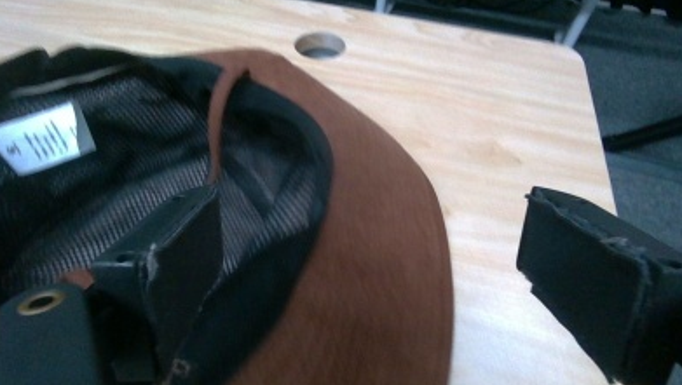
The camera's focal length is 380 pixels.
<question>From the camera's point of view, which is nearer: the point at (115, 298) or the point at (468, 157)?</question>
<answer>The point at (115, 298).</answer>
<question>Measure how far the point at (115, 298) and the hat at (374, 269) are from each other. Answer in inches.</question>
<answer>Best guess: 6.3 inches.</answer>
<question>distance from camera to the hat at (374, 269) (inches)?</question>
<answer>That's 8.3 inches.</answer>
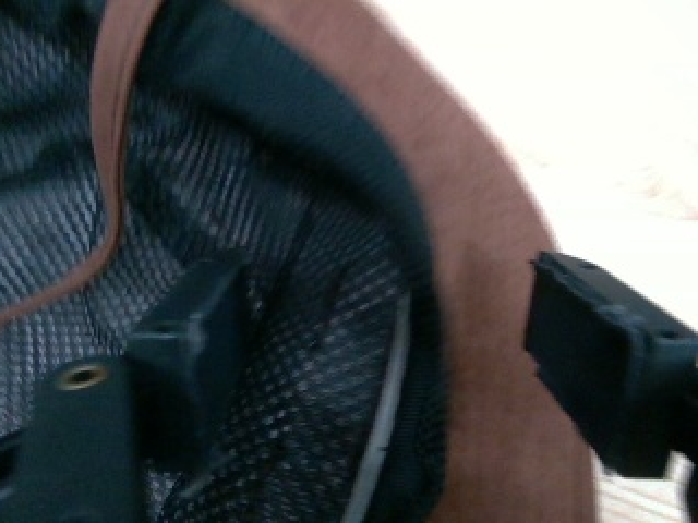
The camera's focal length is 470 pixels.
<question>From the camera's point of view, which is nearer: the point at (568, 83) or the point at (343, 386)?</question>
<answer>The point at (343, 386).</answer>
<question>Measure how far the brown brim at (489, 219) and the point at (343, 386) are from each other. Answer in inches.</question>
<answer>Best guess: 2.1 inches.</answer>
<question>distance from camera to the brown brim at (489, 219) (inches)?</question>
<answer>That's 4.5 inches.</answer>
